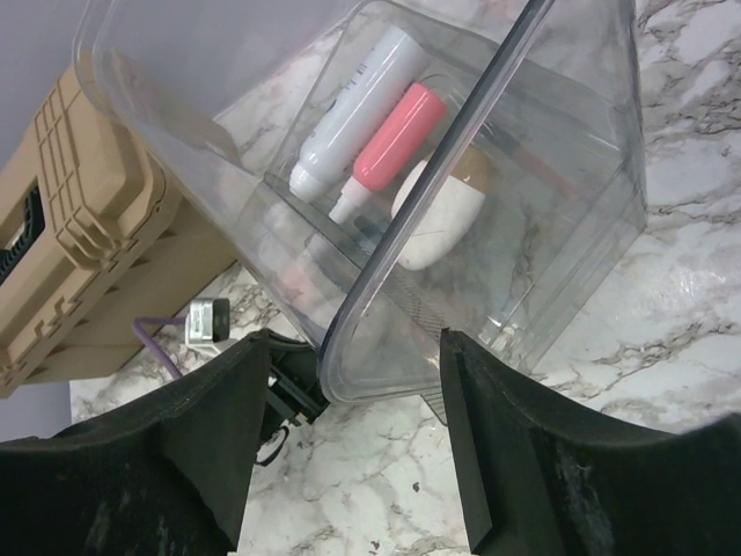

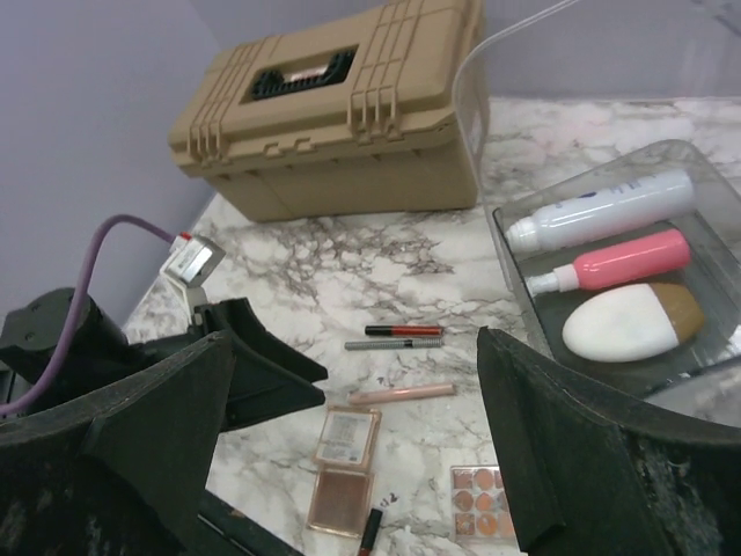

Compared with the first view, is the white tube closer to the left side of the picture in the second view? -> no
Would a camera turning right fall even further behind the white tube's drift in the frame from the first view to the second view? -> no
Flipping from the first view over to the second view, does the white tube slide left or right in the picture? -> right
